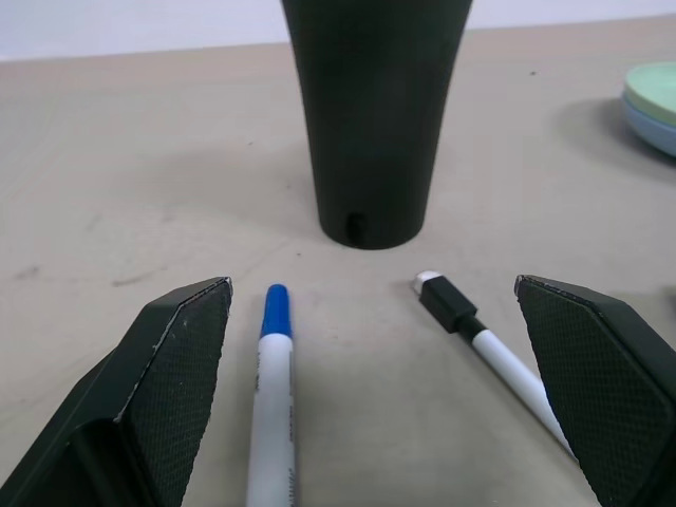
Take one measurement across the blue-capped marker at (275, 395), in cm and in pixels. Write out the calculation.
Actual size ≈ 1.3 cm
Edges: (255, 395), (293, 395)
Size in the image = 293 - 255 = 38 px
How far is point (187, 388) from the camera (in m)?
0.074
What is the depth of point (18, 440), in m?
0.138
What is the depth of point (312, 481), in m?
0.127
